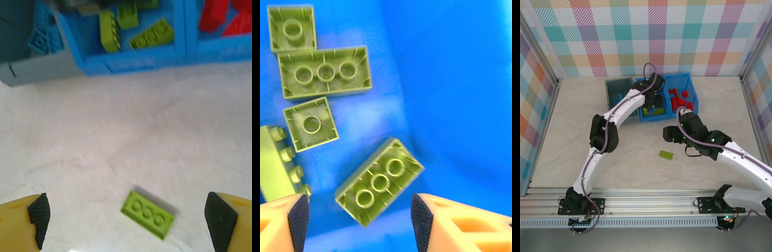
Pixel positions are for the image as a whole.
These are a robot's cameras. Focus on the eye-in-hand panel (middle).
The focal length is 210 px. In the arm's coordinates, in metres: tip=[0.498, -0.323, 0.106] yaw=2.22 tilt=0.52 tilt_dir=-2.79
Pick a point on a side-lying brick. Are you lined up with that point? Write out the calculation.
Side-lying brick: pixel (272, 160)
Going straight down, the gripper lands at: (343, 174)
Error right in the image ≈ -0.049 m
Error up in the image ≈ 0.015 m
Image right, in the arm's axes = (cos(yaw), sin(yaw)) = (cos(2.22), sin(2.22)) = (-0.605, 0.797)
Image up, in the arm's axes = (-sin(yaw), cos(yaw)) = (-0.797, -0.605)
Move = error right × image right + error up × image up = -0.049 × (-0.605, 0.797) + 0.015 × (-0.797, -0.605) = (0.018, -0.048) m
Goal = tip + move = (0.498, -0.323) + (0.018, -0.048) = (0.516, -0.371) m
Distance to move = √(0.018² + (-0.048)²) = 0.051 m
Lined up (within 0.02 m)? 0.051 ≥ 0.02, so no
